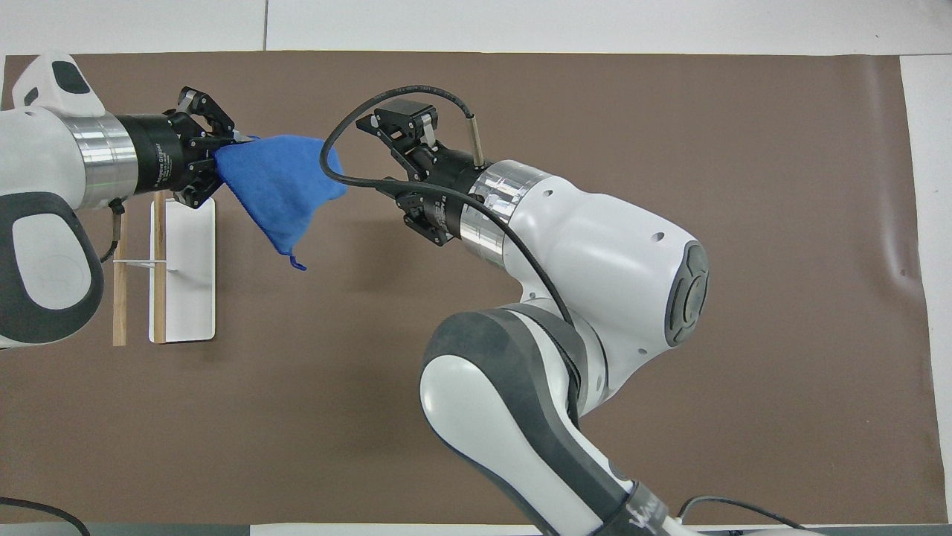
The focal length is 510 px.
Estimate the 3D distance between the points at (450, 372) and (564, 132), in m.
0.667
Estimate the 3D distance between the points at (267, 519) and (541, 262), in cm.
71.2
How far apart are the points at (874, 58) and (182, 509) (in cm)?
138.6
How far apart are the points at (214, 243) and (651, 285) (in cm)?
76.7
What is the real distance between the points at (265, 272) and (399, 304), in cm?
23.0
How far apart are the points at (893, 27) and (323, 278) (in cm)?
110.2
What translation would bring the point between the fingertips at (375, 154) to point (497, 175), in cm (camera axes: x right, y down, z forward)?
12.3, 4.8, -14.1
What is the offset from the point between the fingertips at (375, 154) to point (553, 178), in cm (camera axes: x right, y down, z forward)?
16.6, 5.1, -14.5
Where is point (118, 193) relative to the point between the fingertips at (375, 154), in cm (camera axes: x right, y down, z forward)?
-20.0, 5.5, -10.0
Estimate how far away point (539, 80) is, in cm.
89.1
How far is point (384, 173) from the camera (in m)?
0.877
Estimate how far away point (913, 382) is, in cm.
83.8
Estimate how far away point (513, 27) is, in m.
0.915
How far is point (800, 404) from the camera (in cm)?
83.9
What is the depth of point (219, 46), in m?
0.907
